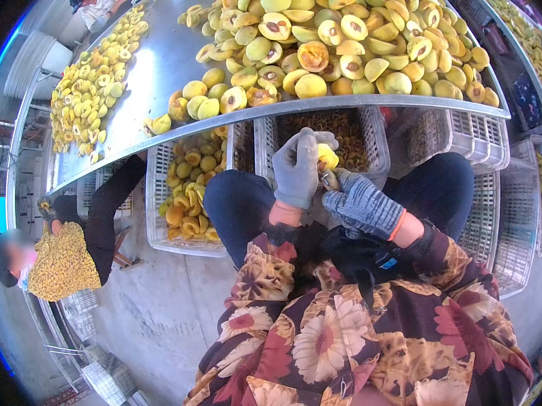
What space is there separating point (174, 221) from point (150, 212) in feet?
0.37

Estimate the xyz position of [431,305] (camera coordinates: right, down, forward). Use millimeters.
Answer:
(192, 126, 174)

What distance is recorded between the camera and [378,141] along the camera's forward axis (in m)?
0.50

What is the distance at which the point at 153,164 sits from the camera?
2.245 feet

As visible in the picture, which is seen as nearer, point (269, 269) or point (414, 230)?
point (414, 230)

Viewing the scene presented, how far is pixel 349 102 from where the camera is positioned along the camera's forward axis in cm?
32.9

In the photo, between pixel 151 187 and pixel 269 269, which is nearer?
pixel 269 269

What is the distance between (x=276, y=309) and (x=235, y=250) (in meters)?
0.16

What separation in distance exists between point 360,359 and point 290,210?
0.744ft

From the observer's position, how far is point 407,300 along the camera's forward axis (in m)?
0.19

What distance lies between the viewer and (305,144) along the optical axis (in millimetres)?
258

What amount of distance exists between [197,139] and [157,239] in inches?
16.54

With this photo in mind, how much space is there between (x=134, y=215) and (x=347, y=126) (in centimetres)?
118.8

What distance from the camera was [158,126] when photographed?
0.43 meters

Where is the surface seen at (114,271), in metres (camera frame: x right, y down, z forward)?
(-1.139, 0.486, 1.124)

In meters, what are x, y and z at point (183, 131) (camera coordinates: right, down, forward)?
(-0.199, -0.160, 0.421)

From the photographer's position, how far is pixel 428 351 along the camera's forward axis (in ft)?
0.39

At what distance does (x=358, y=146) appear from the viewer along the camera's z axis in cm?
68.6

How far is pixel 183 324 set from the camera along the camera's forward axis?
97.7 centimetres

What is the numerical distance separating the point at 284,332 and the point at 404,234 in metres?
0.20
